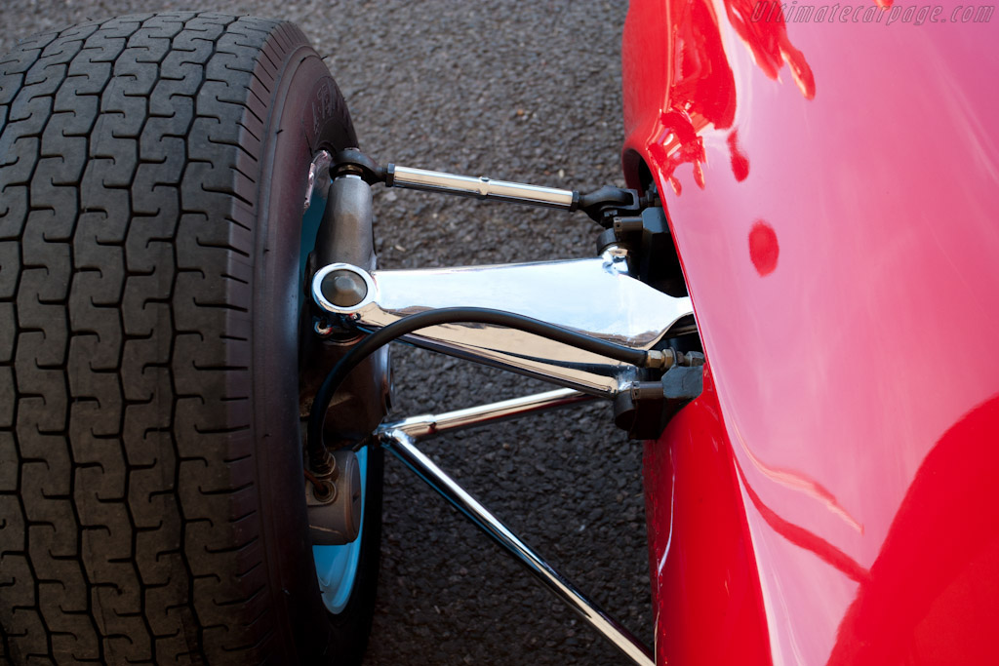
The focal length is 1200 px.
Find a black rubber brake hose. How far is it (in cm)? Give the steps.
Position in the image: (438, 320)
Edge pixels: (318, 391), (648, 352)
Span in pixels = √((648 - 318)² + (391 - 352)²) = 332 px
Real span ≈ 25.7 cm
Distance from the camera = focal length × real span / span in pixels = 1200 × 25.7 / 332 = 92.9 cm
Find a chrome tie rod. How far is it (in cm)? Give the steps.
Position in the image: (486, 186)
Edge pixels: (324, 163), (638, 208)
Span in pixels = √((638 - 324)² + (208 - 163)²) = 317 px
Real span ≈ 30.4 cm
Distance from the camera = focal length × real span / span in pixels = 1200 × 30.4 / 317 = 115.1 cm
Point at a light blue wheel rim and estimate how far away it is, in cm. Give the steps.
Position in the image: (349, 553)
Edge pixels: (314, 191), (343, 607)
Span in pixels = √((343 - 314)² + (607 - 191)²) = 417 px
Real span ≈ 37.9 cm
Distance from the camera = focal length × real span / span in pixels = 1200 × 37.9 / 417 = 109.1 cm
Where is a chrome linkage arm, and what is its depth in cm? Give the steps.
Position in the image: (525, 294)
Edge pixels: (312, 292), (693, 331)
Span in pixels = √((693 - 312)² + (331 - 292)²) = 383 px
Real span ≈ 31.0 cm
Distance from the camera = focal length × real span / span in pixels = 1200 × 31.0 / 383 = 97.1 cm
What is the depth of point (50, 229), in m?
0.83
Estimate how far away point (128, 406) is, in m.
0.81
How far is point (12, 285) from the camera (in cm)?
82.5
